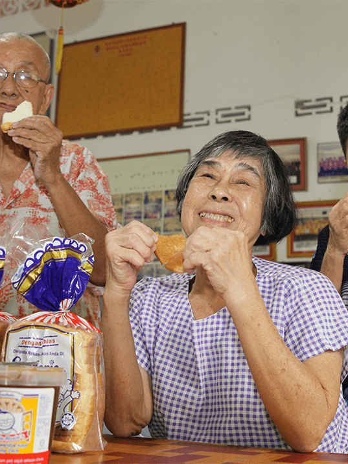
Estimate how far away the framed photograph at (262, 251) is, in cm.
366.6
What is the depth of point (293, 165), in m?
3.61
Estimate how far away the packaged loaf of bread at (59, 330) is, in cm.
94.1
